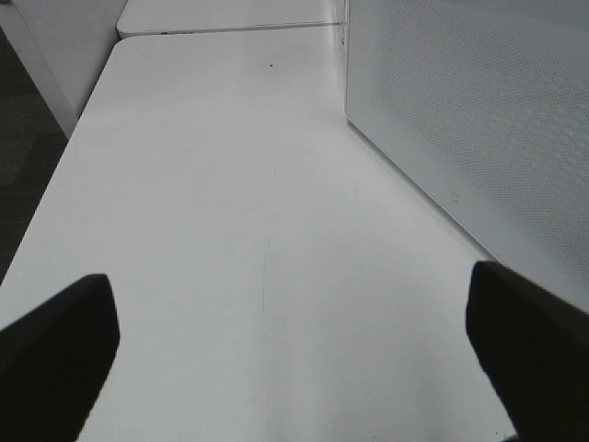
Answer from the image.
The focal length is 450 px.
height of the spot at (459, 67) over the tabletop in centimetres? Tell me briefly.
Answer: Measured up from the tabletop, the spot at (459, 67) is at 15.4 cm.
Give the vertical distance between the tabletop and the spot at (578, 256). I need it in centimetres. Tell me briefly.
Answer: The spot at (578, 256) is 7.7 cm above the tabletop.
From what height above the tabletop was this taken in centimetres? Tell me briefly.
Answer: The camera is 36.2 cm above the tabletop.
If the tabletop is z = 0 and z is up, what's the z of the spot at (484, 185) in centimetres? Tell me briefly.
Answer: Relative to the tabletop, the height of the spot at (484, 185) is 7.0 cm.
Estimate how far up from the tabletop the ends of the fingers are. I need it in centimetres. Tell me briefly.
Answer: The fingertips are 25.0 cm off the tabletop.
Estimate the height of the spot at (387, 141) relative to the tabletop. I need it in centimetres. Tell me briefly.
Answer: Measured up from the tabletop, the spot at (387, 141) is at 2.6 cm.
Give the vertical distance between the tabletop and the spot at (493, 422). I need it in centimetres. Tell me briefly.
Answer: The spot at (493, 422) is 0.0 cm above the tabletop.
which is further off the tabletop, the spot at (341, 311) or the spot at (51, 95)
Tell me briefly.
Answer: Of the spot at (341, 311) and the spot at (51, 95), the spot at (51, 95) is higher.
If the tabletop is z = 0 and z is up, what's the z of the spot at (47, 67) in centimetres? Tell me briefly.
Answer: Relative to the tabletop, the height of the spot at (47, 67) is 7.2 cm.
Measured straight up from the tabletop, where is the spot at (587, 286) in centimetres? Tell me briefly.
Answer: Measured up from the tabletop, the spot at (587, 286) is at 5.9 cm.
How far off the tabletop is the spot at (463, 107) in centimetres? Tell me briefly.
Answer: Relative to the tabletop, the height of the spot at (463, 107) is 12.6 cm.
